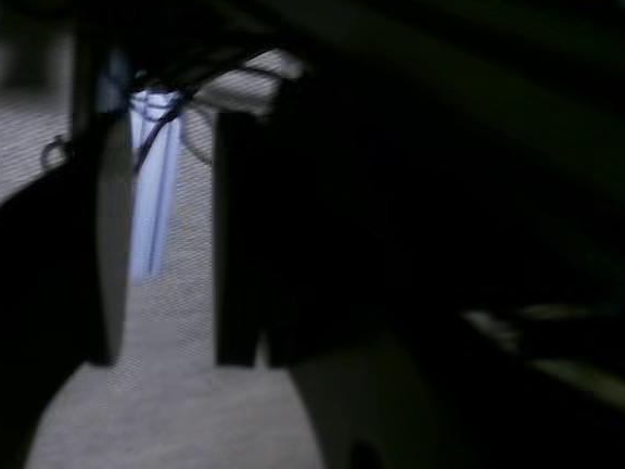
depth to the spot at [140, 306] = 0.73 m
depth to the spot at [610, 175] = 0.17 m
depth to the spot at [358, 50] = 0.25 m
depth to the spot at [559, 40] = 0.18 m
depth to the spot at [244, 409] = 0.93 m
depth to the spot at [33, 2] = 0.49 m
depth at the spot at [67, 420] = 0.76 m
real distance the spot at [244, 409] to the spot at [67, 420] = 0.28 m
